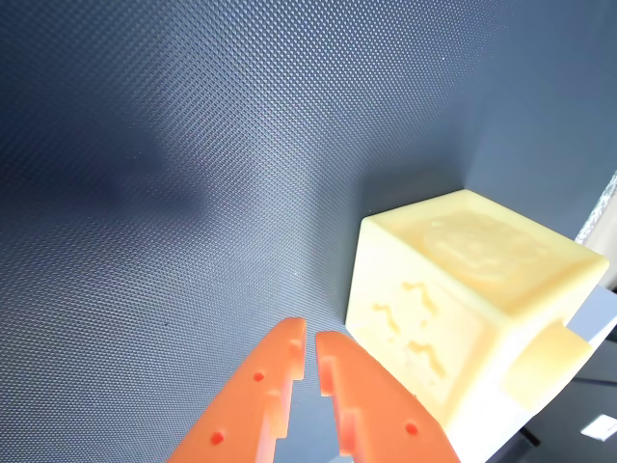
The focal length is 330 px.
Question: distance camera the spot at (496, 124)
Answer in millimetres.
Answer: I'd estimate 210 mm.

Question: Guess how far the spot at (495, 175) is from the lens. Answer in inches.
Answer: Looks like 9.4 in.

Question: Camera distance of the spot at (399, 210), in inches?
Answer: Estimated at 8.0 in.

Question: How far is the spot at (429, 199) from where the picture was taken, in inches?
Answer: The camera is 8.4 in from the spot at (429, 199).

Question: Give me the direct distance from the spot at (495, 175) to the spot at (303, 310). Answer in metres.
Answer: I'd say 0.166 m.

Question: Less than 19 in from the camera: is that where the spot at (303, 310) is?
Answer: yes

